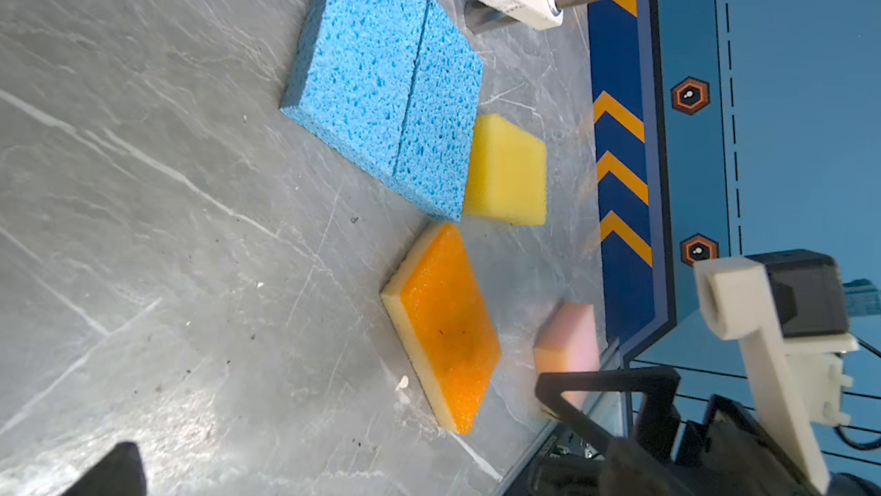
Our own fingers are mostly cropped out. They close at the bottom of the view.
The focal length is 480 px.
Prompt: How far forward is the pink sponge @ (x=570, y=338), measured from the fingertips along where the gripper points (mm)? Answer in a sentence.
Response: Looking down the gripper's axis, the fingertips are behind the pink sponge @ (x=570, y=338) by 294 mm.

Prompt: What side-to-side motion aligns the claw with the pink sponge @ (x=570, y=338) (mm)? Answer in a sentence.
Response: The horizontal offset in the image from the tool tip to the pink sponge @ (x=570, y=338) is 196 mm to the right.

